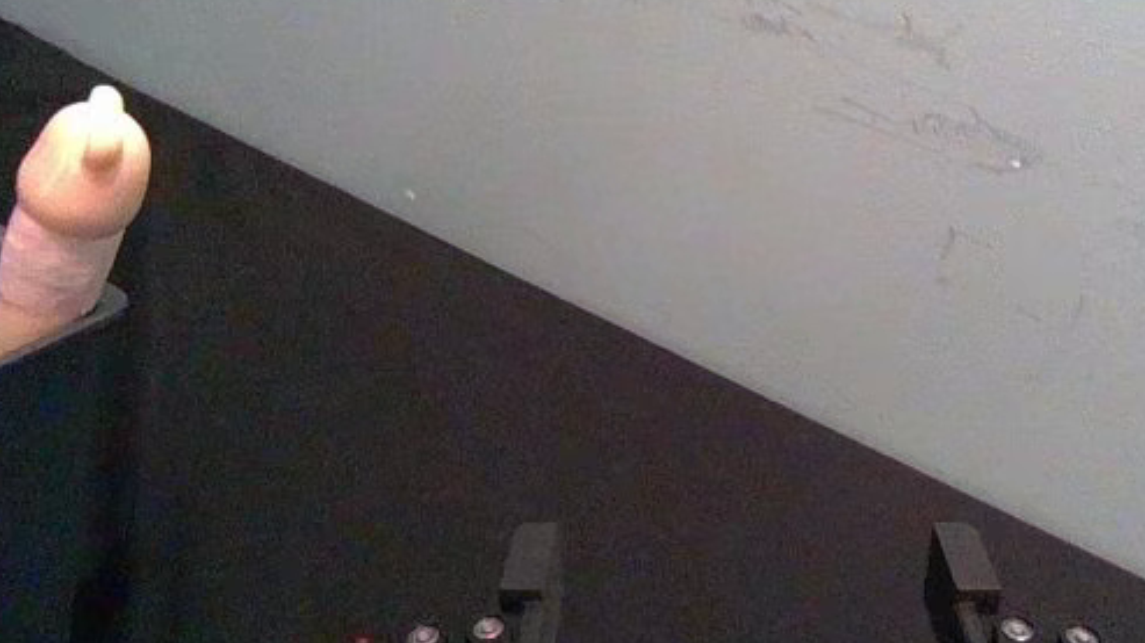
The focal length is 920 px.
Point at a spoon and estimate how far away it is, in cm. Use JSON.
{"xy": [73, 230], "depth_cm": 14.1}
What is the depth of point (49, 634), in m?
0.19
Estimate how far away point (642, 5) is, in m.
0.40
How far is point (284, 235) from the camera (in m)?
0.42
